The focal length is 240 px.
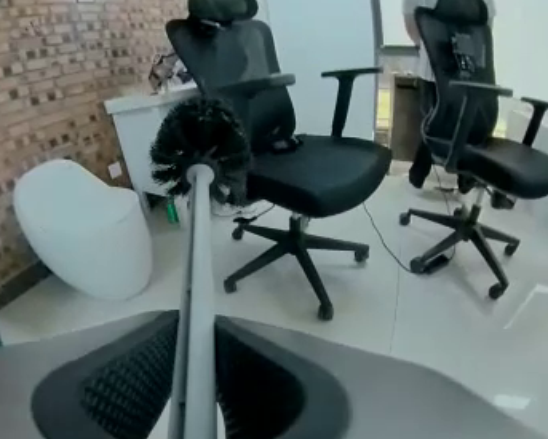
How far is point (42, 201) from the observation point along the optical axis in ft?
2.365

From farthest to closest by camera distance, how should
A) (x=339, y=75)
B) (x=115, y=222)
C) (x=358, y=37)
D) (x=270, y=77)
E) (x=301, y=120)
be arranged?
(x=301, y=120) > (x=358, y=37) > (x=339, y=75) > (x=115, y=222) > (x=270, y=77)

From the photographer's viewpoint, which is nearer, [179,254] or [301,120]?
[179,254]

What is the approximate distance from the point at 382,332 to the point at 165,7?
93.96 inches

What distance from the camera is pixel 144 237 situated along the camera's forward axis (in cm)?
91.8

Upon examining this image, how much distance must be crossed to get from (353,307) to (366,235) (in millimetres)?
496

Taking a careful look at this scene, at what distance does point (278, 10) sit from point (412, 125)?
5.687 feet

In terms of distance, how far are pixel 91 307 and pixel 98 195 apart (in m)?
0.537

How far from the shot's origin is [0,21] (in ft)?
1.359

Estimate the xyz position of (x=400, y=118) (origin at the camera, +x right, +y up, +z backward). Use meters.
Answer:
(0.968, 0.705, -1.713)

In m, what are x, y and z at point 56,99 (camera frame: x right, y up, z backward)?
(-1.123, 0.639, -0.842)

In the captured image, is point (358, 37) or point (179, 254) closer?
point (179, 254)

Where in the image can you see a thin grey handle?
(195,304)

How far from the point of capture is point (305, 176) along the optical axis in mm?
706

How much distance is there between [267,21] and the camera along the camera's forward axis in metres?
2.116

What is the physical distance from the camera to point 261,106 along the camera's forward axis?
94.4 cm

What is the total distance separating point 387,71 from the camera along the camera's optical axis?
227.2 cm

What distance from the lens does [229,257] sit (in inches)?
48.21
